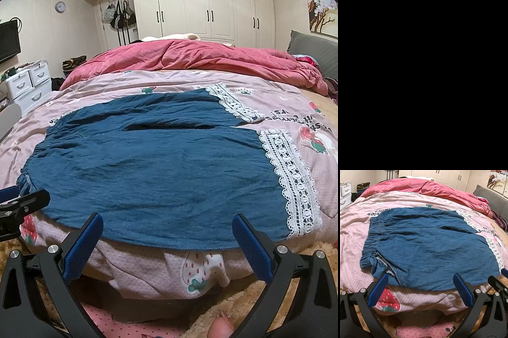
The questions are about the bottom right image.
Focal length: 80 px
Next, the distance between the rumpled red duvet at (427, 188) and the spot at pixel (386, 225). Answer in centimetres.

76.1 cm.

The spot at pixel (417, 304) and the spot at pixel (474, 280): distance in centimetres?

15.3 cm.

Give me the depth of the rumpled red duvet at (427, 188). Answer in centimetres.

63.3 cm.

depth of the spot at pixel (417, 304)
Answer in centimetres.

13.8 cm.

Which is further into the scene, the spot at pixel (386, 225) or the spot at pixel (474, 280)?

The spot at pixel (386, 225).

